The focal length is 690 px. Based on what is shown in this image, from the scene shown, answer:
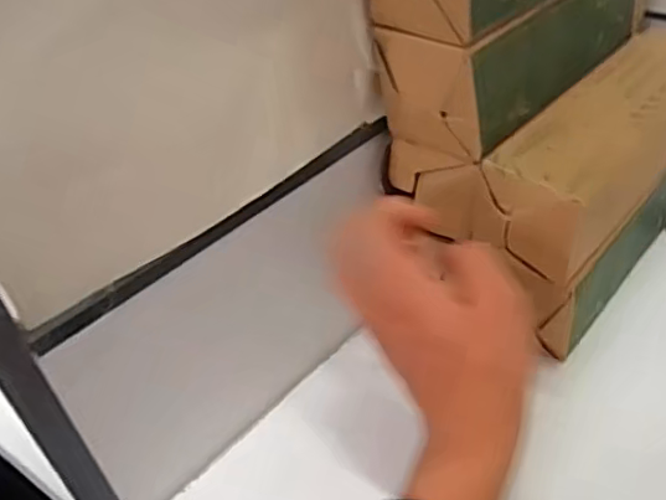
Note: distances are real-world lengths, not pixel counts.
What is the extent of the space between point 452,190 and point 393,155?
4.7 centimetres

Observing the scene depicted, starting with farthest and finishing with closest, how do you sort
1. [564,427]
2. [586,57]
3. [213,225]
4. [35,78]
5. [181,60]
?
[586,57] > [564,427] > [213,225] > [181,60] > [35,78]

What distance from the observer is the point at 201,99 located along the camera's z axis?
33.0cm

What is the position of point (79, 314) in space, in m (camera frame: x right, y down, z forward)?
(-0.105, 0.028, 0.320)

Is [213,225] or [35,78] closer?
[35,78]

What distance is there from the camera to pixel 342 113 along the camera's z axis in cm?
40.5

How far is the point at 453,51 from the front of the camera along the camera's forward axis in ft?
1.155

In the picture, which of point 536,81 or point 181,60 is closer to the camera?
point 181,60

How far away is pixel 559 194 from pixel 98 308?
0.227 m

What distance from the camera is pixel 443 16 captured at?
34.5cm

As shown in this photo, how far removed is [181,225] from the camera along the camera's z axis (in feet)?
1.130

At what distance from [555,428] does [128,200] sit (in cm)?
26.3

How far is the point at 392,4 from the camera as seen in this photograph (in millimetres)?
360

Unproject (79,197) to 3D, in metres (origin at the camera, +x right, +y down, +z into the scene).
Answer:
(-0.102, -0.021, 0.312)

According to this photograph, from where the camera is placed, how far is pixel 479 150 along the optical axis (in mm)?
379

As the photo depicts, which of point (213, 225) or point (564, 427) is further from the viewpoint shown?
point (564, 427)

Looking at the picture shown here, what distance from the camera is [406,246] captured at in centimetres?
33.7

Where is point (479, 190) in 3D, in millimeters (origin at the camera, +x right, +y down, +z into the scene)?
(85, -34, 388)

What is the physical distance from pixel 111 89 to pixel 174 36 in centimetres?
3.5

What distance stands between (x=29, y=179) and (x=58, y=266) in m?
0.040

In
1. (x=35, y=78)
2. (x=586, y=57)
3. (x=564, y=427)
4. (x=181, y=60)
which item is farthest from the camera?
(x=586, y=57)

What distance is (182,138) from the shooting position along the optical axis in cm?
33.0

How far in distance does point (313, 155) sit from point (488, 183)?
0.323 feet
